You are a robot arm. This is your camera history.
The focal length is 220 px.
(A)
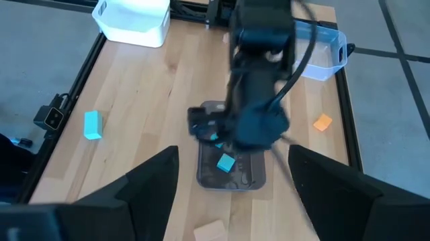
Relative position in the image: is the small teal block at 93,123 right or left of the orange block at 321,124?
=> left
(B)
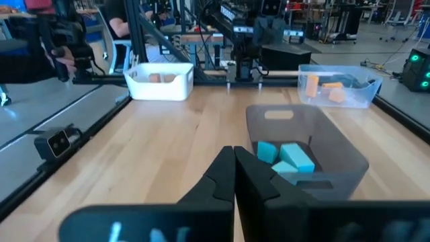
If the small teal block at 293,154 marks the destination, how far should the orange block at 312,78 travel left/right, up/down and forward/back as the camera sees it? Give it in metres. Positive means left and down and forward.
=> [0.145, 0.177, -0.248]
